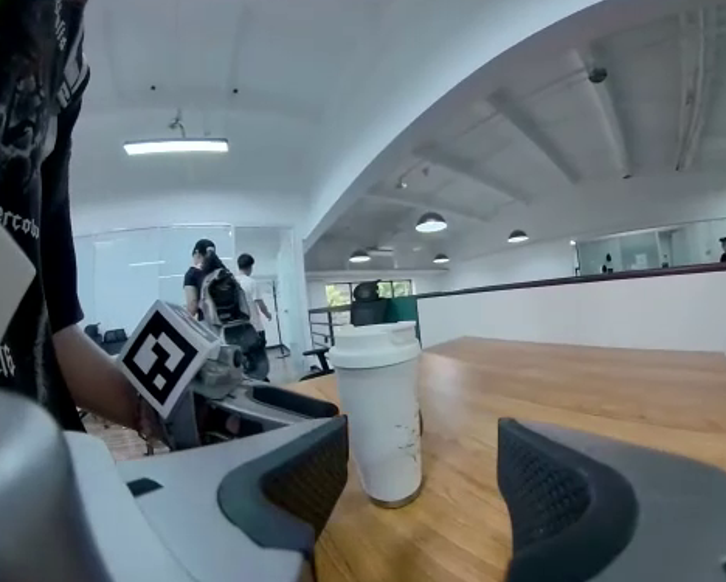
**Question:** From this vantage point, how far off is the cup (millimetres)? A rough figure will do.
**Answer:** 191 mm

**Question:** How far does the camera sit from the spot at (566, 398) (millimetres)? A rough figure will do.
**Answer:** 314 mm

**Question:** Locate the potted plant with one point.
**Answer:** I can't spot any potted plant.

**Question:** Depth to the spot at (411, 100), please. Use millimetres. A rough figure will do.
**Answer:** 1400 mm

